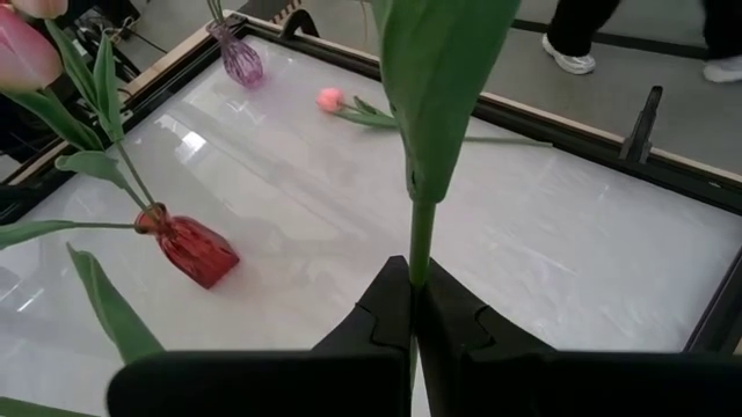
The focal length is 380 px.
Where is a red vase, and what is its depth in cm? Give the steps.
Pixel: (197, 249)
Edges: (170, 260), (200, 223)
Size in the image = √((200 - 170)² + (260 - 223)²) = 48 px
True size ≈ 5.1 cm
Distance from the camera = focal length · true size / size in the image = 380 · 5.1 / 48 = 40.4 cm
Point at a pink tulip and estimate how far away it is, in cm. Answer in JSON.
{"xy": [29, 58], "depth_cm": 20.0}
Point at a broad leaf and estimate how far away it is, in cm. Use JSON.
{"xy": [442, 35], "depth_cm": 6.6}
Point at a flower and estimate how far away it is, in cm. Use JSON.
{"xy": [331, 94], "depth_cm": 55.5}
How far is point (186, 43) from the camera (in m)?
0.836
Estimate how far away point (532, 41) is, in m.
1.829
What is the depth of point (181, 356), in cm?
3.4
